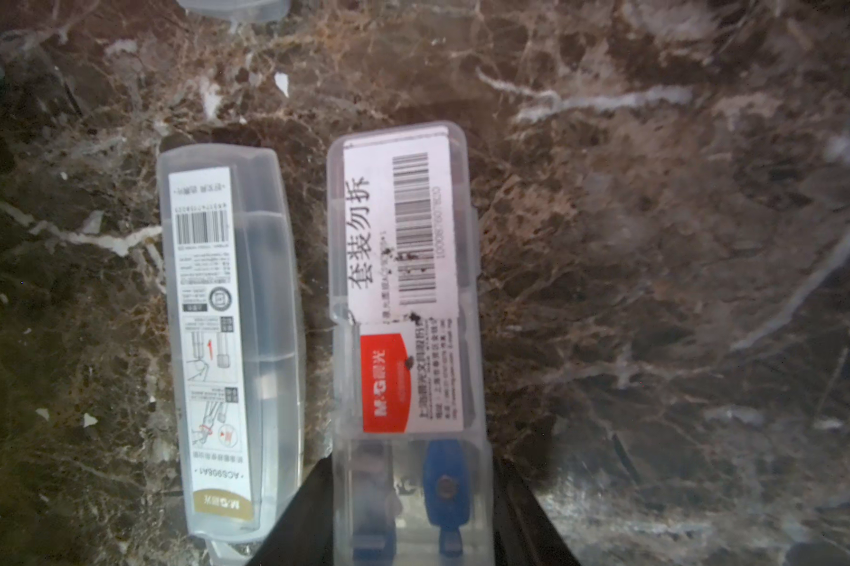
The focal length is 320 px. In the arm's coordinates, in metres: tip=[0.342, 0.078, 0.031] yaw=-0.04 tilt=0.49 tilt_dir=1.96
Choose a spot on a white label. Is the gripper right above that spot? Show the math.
White label: at (201, 188)
Spot straight below the gripper: (424, 444)
Error right in the picture ≈ -0.070 m
Error up in the picture ≈ 0.081 m
Picture right, in the arm's axes = (cos(yaw), sin(yaw)) = (cos(-0.04), sin(-0.04)) = (0.999, -0.040)
Picture up, in the arm's axes = (-sin(yaw), cos(yaw)) = (0.040, 0.999)
Move = error right × picture right + error up × picture up = -0.070 × (0.999, -0.040) + 0.081 × (0.040, 0.999) = (-0.067, 0.084) m
Target = tip + move = (0.342, 0.078) + (-0.067, 0.084) = (0.275, 0.162) m
Length of the move = √((-0.067)² + 0.084²) = 0.107 m
Lined up (within 0.02 m)? 0.107 ≥ 0.02, so no
